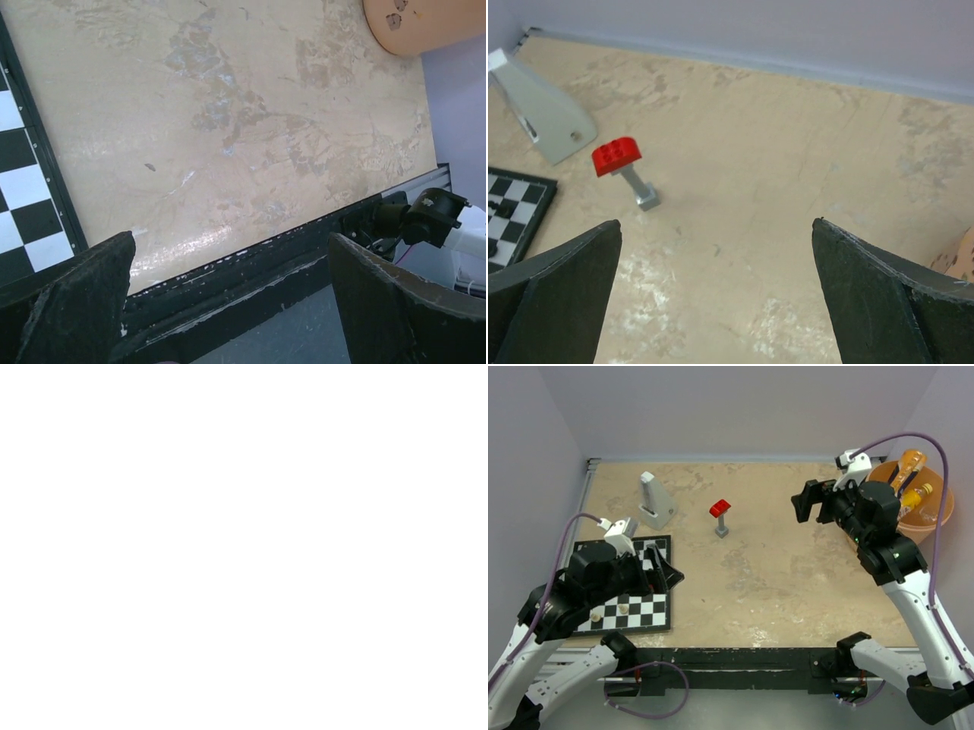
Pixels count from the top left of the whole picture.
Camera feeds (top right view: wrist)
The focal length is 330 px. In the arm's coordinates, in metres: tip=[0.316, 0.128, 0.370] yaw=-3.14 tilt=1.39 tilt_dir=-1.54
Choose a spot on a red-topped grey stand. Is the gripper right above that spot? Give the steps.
Red-topped grey stand: pixel (621, 162)
Where the gripper would land: (753, 345)
Error right in the image ~ -0.148 m
Error up in the image ~ 0.195 m
Image right, in the arm's axes = (cos(yaw), sin(yaw)) = (cos(-3.14), sin(-3.14)) = (-1.000, -0.002)
Image up, in the arm's axes = (-sin(yaw), cos(yaw)) = (0.002, -1.000)
Move = error right * image right + error up * image up = -0.148 * (-1.000, -0.002) + 0.195 * (0.002, -1.000) = (0.148, -0.195) m
New position = tip + move = (0.316, 0.128) + (0.148, -0.195) = (0.464, -0.067) m
Length of the move = sqrt(0.148**2 + (-0.195)**2) = 0.245 m
Lined up (within 0.02 m)? 0.245 >= 0.02, so no
